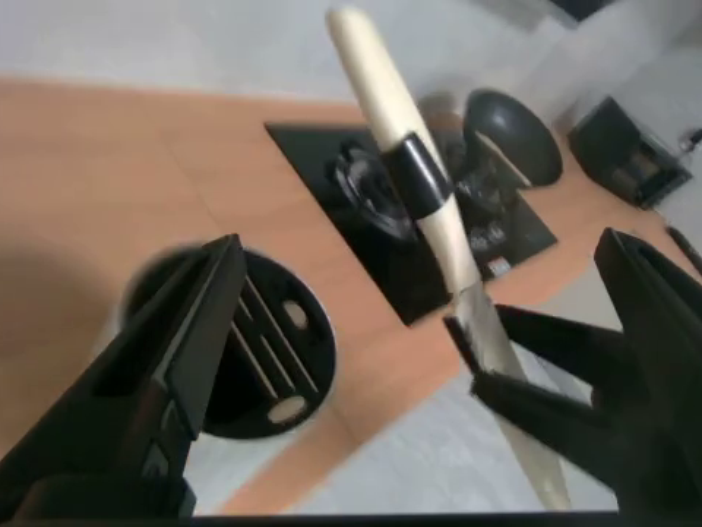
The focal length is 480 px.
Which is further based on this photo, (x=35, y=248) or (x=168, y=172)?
(x=168, y=172)

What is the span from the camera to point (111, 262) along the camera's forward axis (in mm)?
505

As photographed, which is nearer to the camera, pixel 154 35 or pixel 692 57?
pixel 154 35

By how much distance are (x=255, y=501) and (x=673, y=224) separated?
1597mm

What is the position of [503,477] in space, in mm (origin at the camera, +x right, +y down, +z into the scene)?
(523, 735, 1587)

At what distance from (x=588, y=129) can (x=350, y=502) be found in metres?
1.366

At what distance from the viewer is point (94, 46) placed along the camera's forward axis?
24.32 inches

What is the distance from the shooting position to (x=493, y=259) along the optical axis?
0.869 meters

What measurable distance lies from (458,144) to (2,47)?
75.7 centimetres

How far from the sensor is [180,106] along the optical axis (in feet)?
2.386

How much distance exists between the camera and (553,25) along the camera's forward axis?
1.045 metres

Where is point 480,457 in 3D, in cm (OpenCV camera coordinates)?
(44.4, 66.6, 160.1)

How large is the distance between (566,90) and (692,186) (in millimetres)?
539

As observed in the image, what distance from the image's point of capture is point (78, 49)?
2.004ft

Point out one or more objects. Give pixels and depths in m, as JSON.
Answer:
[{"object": "black cooktop", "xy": [309, 154], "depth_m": 0.816}]

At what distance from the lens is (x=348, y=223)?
751mm

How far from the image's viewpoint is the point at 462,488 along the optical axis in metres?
1.553

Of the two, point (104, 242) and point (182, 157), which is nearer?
point (104, 242)
